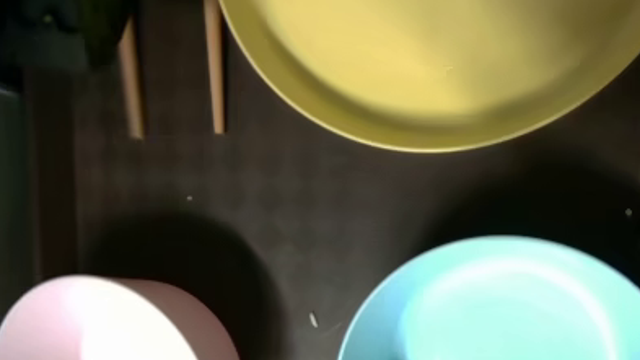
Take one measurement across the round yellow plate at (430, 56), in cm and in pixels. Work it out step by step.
True span ~ 14.7 cm
Edges: (248, 56), (634, 56)
Span in the image = 634 - 248 = 386 px
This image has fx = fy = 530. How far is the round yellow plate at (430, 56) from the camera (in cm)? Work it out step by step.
Depth = focal length * true span / span in the image = 530 * 14.7 / 386 = 20.2 cm
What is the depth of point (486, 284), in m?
0.22
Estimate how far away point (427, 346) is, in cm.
22.8
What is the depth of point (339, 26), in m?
0.22
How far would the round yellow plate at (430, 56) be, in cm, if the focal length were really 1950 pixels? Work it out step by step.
Depth = focal length * true span / span in the image = 1950 * 14.7 / 386 = 74.3 cm
